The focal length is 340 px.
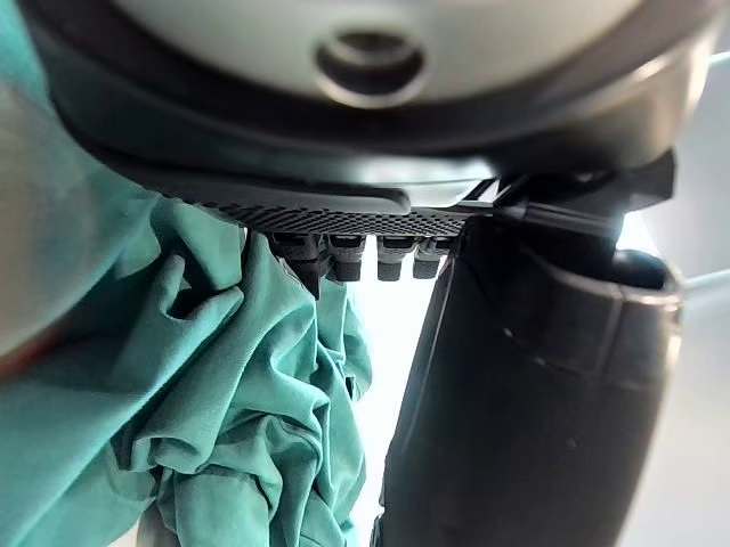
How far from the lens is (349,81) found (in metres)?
0.04

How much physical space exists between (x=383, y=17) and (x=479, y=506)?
0.242ft

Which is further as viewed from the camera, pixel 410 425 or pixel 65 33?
pixel 410 425

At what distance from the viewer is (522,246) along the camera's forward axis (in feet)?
0.18

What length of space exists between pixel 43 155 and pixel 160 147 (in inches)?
2.80

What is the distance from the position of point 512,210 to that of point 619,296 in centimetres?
2.0

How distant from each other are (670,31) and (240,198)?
66 mm

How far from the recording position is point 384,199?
6.1 centimetres

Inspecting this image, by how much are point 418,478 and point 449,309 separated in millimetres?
34

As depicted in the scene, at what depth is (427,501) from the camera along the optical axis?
0.07 meters

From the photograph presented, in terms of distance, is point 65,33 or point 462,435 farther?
point 462,435

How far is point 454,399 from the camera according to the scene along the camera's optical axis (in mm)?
62

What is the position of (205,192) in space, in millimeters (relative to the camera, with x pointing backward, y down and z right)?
(-62, -18, -32)

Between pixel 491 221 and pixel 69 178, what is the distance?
4.51 inches

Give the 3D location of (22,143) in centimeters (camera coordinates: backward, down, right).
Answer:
(-8.7, -3.9, -9.4)

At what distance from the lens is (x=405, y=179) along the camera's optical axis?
0.183ft

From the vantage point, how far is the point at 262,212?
0.07 m

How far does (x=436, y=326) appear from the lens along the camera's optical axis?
0.07m

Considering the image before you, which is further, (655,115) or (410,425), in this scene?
(410,425)

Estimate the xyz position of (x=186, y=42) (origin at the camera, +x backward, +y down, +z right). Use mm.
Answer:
(-40, -30, -23)

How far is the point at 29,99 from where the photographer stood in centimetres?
8.5
